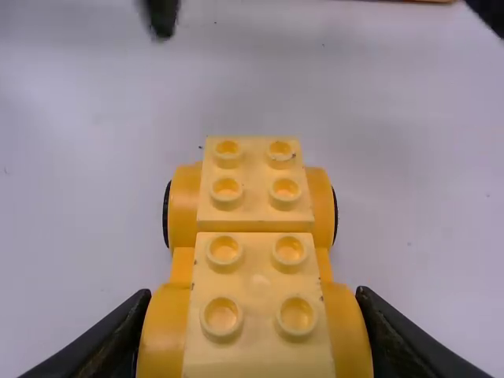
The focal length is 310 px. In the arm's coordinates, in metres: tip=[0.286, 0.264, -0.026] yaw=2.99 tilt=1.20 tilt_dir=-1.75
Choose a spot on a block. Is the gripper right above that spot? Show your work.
Block: pixel (257, 322)
Going straight down, the gripper lands at: (255, 305)
Gap right in the image: about -0.001 m
Gap up in the image: about -0.012 m
Image right, in the arm's axes = (cos(yaw), sin(yaw)) = (cos(2.99), sin(2.99)) = (-0.989, 0.151)
Image up, in the arm's axes = (-sin(yaw), cos(yaw)) = (-0.151, -0.989)
Move = gap right * image right + gap up * image up = -0.001 * (-0.989, 0.151) + (-0.012) * (-0.151, -0.989) = (0.003, 0.012) m
Goal = tip + move = (0.286, 0.264) + (0.003, 0.012) = (0.289, 0.276) m
Distance to move = sqrt(0.003^2 + 0.012^2) = 0.012 m
Lined up (within 0.02 m)? 0.012 < 0.02, so yes
